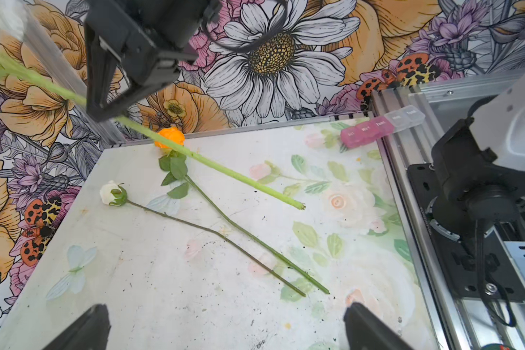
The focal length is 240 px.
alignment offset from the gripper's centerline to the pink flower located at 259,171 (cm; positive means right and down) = [7, 13]
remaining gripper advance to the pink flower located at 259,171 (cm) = 40
